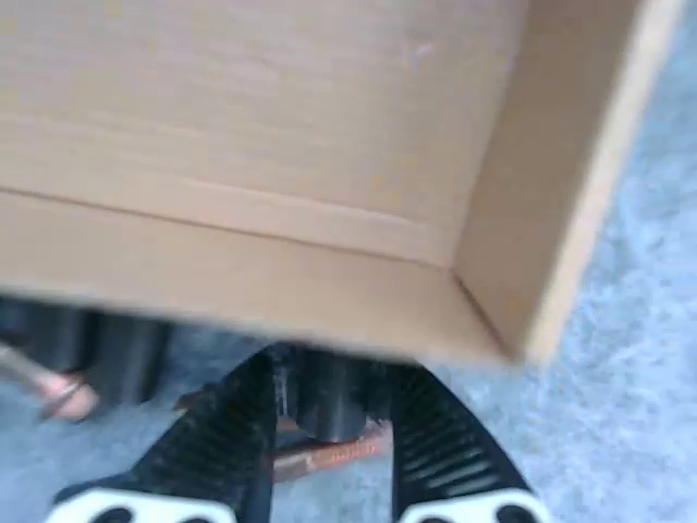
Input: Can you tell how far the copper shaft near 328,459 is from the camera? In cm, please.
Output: 14 cm.
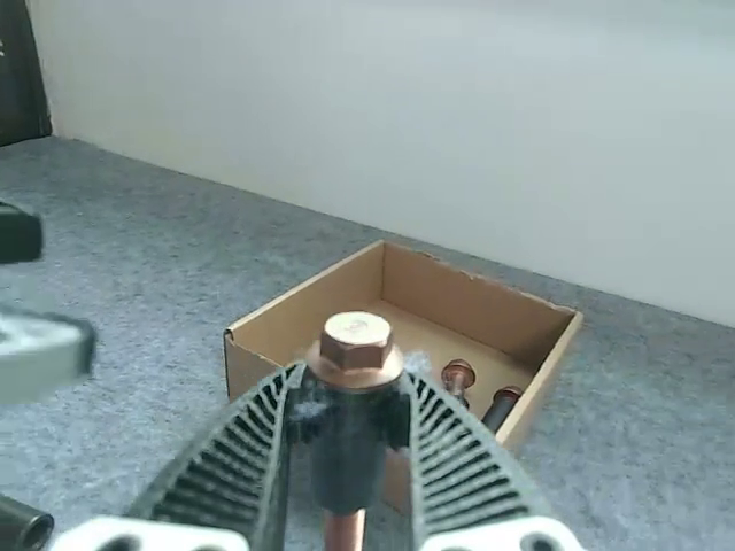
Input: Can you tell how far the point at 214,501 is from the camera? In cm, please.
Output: 8 cm.
